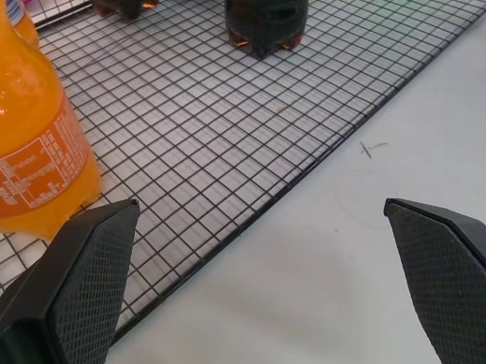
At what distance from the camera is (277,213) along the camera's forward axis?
0.644 ft

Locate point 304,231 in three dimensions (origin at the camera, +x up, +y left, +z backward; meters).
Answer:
(-0.025, -0.031, -0.189)

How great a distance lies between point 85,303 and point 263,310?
0.11 meters

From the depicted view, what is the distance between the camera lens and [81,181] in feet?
0.57

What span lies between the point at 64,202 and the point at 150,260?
4.9cm

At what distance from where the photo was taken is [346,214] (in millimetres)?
195

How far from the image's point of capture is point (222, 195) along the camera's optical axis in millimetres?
204

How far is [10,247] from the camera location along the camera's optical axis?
0.611 feet

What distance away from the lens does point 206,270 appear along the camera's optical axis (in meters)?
0.18

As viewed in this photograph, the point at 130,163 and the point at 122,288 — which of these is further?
the point at 130,163

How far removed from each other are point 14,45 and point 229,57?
0.17 meters

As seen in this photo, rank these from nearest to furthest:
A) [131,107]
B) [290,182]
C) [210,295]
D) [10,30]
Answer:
1. [10,30]
2. [210,295]
3. [290,182]
4. [131,107]

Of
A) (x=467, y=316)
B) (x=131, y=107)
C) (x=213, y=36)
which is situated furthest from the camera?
(x=213, y=36)

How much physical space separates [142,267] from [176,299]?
0.95 inches

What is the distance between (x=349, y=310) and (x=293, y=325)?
26mm

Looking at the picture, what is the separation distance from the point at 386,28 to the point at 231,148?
0.582 ft

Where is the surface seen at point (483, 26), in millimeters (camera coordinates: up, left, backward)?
(125, -192, -300)

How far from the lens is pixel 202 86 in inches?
10.24

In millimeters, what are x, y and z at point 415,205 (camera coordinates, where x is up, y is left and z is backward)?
(-6, -42, -93)

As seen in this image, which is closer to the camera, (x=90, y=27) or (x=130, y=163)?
(x=130, y=163)

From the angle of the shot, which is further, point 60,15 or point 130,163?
point 60,15

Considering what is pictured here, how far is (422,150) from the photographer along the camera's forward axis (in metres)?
0.22

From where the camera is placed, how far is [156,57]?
11.09 inches
